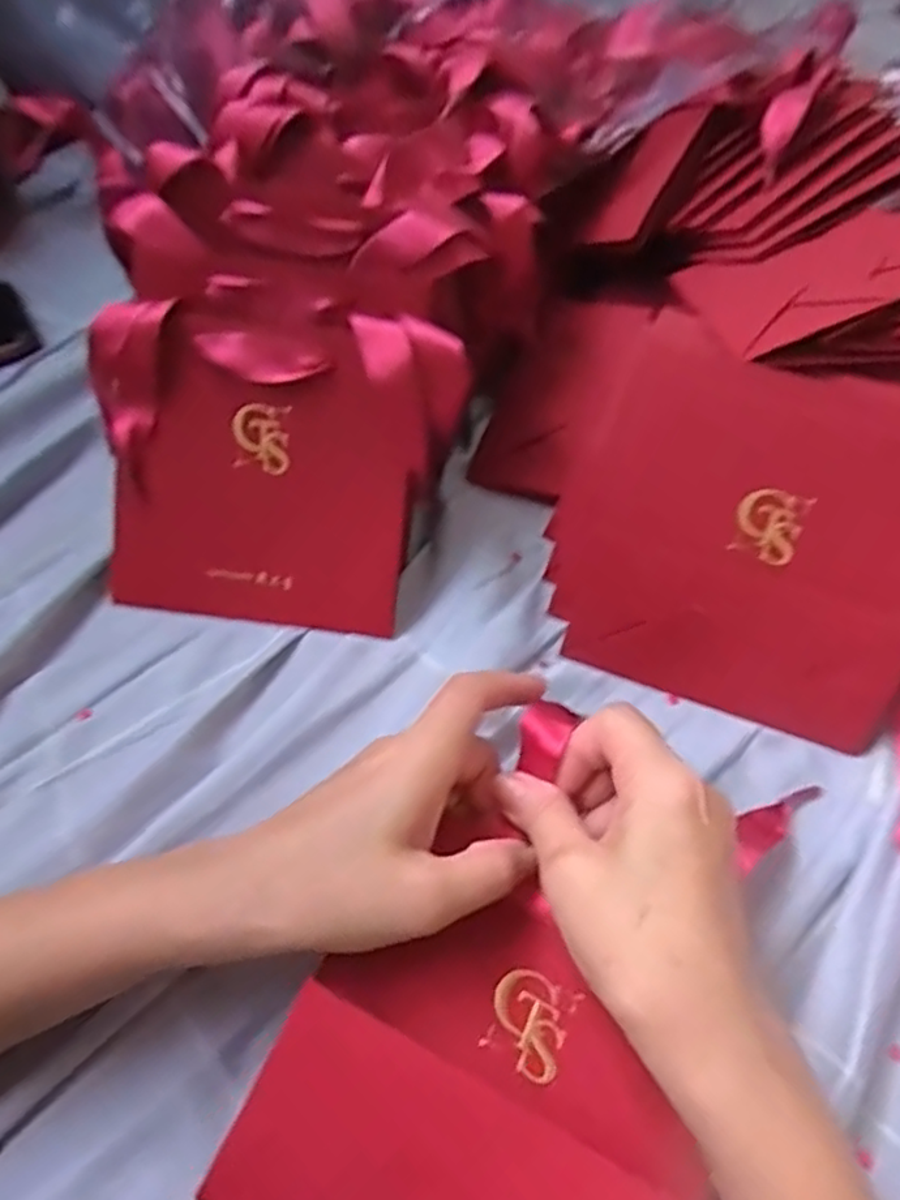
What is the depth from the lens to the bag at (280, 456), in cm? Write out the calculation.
Edge pixels: (91, 378), (471, 378)
True size parallel to the image plane ~ 18.2 cm
Apparent size = 471 - 91 = 380 px
Focal length ~ 770 px
Distance from the camera = focal length * true size / apparent size = 770 * 18.2 / 380 = 36.9 cm
